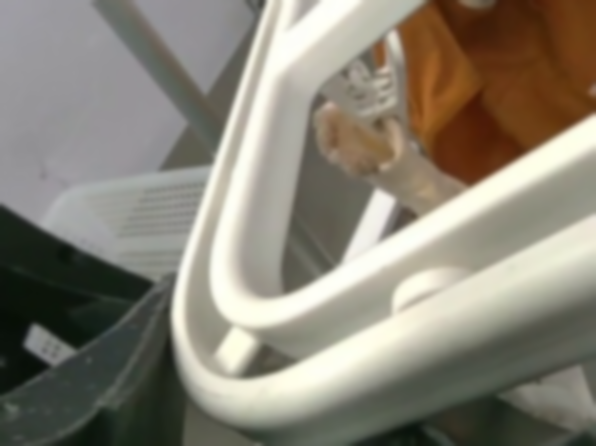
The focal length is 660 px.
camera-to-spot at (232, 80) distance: 104.3 cm
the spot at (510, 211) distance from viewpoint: 7.3 cm
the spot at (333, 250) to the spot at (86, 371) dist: 65.3 cm
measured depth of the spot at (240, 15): 116.7 cm
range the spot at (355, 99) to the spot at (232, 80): 86.2 cm
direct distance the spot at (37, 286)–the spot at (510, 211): 16.3 cm
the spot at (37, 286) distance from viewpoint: 19.9 cm
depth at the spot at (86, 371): 9.1 cm
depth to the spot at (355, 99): 21.0 cm
